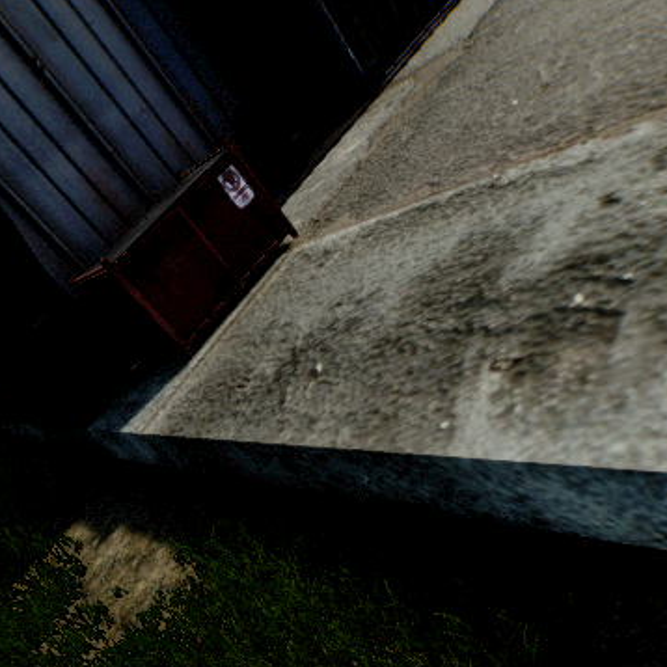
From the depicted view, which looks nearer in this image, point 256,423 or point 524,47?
point 256,423

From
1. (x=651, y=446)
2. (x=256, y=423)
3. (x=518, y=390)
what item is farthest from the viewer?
(x=256, y=423)

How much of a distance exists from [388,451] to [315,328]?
1.82 meters

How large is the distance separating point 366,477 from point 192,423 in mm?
1868

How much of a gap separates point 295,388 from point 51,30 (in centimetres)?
557

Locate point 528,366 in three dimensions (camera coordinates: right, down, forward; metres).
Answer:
(0.87, 0.17, 2.82)

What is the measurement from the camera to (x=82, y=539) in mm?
5828

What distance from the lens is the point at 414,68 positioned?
980 cm

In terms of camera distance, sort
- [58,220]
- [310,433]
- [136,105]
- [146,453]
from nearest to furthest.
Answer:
1. [310,433]
2. [146,453]
3. [58,220]
4. [136,105]

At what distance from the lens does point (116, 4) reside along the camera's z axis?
7.52 meters

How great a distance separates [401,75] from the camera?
394 inches

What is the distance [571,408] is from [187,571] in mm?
3166

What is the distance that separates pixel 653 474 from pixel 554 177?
2.56m

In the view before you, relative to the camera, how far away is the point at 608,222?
3.36 meters

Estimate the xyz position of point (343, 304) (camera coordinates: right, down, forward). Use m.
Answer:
(0.06, -0.19, 4.62)

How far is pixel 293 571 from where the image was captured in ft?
11.4

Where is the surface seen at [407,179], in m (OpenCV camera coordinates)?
(0.65, -1.39, 5.95)

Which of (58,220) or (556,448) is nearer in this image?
(556,448)

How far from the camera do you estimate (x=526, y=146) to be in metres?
4.82

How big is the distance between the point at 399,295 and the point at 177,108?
5166 millimetres

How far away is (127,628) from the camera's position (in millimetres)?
4064

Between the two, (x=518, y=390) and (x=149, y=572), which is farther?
(x=149, y=572)

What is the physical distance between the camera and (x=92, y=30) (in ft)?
23.9
